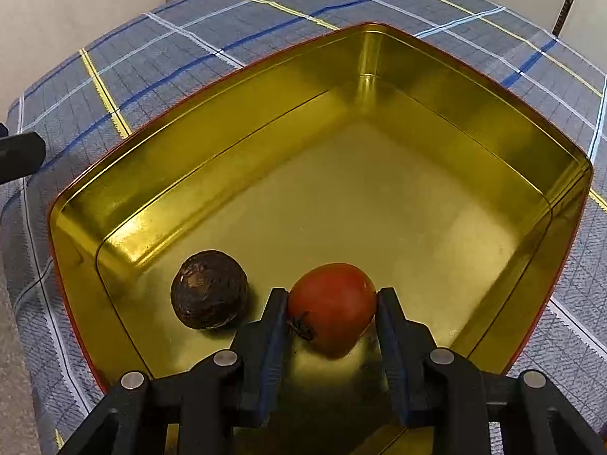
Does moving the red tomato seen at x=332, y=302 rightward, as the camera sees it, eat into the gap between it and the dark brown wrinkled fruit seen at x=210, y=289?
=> no
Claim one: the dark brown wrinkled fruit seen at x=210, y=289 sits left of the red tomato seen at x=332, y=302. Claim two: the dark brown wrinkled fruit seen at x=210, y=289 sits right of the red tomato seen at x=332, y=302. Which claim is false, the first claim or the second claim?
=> the second claim
